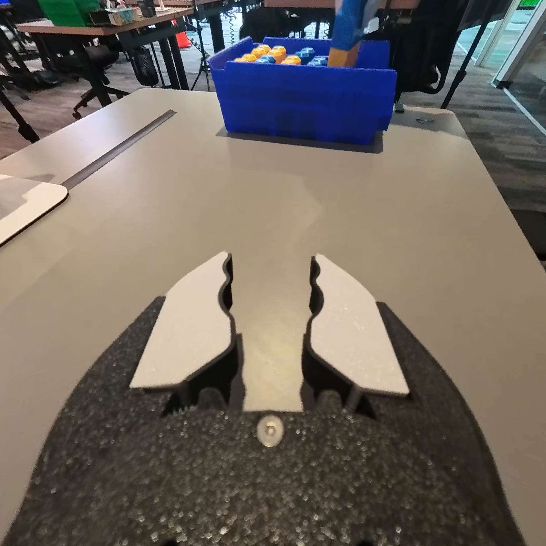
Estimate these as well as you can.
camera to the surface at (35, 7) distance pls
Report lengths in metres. ~1.975 m.
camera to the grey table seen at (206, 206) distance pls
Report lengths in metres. ~0.297 m.
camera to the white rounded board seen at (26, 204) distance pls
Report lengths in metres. ~0.298 m.
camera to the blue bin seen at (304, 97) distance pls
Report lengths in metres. ~0.357 m.
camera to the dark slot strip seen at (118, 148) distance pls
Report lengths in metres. ~0.401 m.
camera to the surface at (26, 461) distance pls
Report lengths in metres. ~0.143 m.
